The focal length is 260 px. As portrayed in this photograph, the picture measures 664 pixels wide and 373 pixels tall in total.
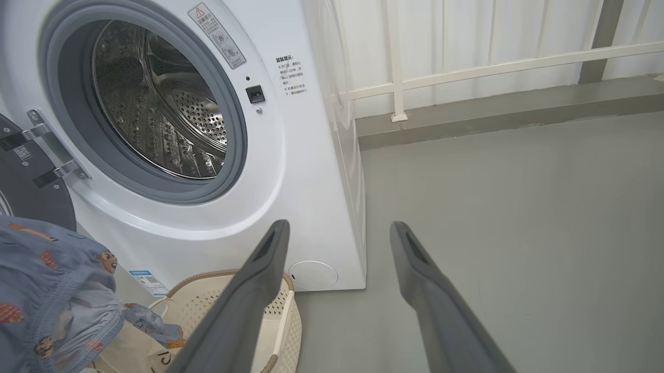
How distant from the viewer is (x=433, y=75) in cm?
106.8

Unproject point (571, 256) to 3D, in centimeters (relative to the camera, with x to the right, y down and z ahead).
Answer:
(50.0, 14.5, 52.0)

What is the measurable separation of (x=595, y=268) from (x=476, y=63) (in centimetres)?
86.6

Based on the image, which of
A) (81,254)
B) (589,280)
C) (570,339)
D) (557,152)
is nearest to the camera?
(81,254)

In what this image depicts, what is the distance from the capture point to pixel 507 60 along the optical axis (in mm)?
1017

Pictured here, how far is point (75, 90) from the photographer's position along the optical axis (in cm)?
38.9

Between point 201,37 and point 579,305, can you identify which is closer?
point 201,37

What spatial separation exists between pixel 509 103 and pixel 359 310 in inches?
42.10

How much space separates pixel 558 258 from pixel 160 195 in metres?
0.803

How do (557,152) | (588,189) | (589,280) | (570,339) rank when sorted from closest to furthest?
(570,339) → (589,280) → (588,189) → (557,152)

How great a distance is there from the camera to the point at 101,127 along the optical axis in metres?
0.446

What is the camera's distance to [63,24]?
0.308 m

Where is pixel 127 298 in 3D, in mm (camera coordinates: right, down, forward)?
(-556, 306, 687)

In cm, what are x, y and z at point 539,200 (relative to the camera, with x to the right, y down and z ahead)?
(55.2, 3.7, 67.2)

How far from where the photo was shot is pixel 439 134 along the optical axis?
3.560 ft

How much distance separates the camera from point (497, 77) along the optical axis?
111.0cm

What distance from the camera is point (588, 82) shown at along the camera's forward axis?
106.9 centimetres

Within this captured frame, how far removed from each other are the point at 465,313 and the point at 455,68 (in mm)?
1220

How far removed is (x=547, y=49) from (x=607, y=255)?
88.2 centimetres

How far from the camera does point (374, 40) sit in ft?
3.357

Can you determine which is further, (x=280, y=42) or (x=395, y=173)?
(x=395, y=173)

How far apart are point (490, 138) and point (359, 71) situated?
597 millimetres

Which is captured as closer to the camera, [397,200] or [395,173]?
[397,200]
